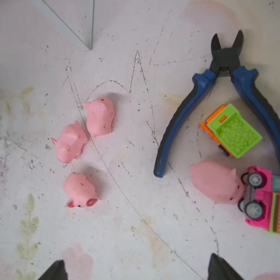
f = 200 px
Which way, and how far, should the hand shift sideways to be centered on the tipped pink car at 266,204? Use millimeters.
Right: 102 mm
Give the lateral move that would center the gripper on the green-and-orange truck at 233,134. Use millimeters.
Right: 81 mm
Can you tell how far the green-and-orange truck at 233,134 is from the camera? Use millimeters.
166 mm
